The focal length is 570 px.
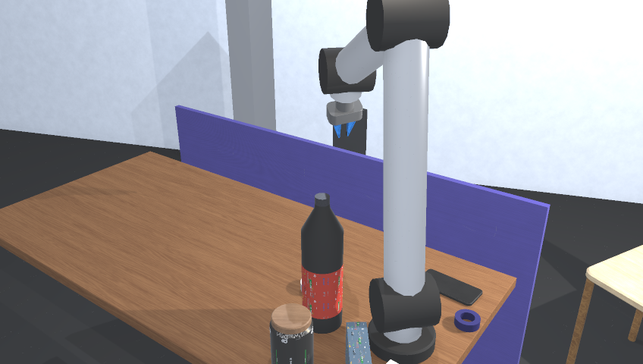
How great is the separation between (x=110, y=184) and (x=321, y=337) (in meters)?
1.029

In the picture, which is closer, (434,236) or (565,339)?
(434,236)

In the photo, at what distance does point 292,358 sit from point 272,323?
7.5 cm

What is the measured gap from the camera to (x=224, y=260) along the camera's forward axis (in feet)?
4.858

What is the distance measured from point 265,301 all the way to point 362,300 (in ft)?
0.745

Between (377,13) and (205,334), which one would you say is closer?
(377,13)

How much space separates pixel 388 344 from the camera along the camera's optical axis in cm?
114.3

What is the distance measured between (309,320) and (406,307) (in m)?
0.195

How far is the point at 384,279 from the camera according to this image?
112.8cm

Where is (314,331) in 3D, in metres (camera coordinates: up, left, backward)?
(-0.322, 0.016, -1.225)

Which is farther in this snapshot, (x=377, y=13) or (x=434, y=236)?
(x=434, y=236)

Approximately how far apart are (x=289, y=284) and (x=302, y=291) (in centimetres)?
17.8

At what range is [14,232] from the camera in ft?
5.283

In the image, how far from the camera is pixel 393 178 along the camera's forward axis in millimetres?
1045

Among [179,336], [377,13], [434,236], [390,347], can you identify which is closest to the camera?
[377,13]

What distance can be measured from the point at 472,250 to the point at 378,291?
2.013ft

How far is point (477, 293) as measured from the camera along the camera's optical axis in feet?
4.389

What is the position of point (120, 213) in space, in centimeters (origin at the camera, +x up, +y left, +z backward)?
(-9.5, 60.7, -171.1)

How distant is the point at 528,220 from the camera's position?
4.918 ft

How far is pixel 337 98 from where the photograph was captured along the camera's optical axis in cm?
138.9

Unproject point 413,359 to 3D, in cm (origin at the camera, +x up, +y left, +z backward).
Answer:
(-35.2, -18.3, -112.8)

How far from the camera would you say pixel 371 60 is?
3.707 feet

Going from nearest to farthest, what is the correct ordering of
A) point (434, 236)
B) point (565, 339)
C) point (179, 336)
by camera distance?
1. point (179, 336)
2. point (434, 236)
3. point (565, 339)
